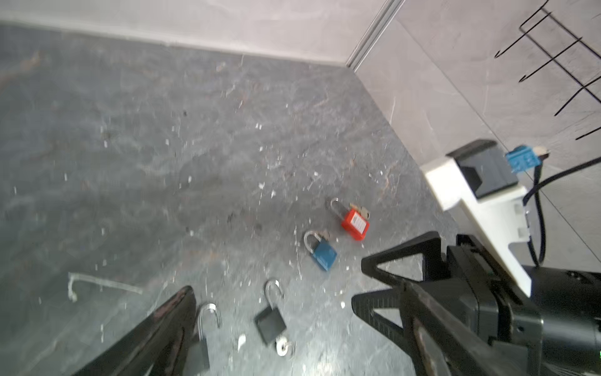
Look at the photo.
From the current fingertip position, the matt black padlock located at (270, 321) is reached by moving 0.036 m to the left, 0.188 m down and 0.103 m forward.
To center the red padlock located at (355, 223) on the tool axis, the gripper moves 0.110 m to the right and 0.165 m down.
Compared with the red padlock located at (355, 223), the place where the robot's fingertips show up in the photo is lower.
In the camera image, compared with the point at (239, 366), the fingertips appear higher.
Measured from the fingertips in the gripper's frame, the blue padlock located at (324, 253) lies 0.043 m to the right, 0.172 m down and 0.196 m forward.
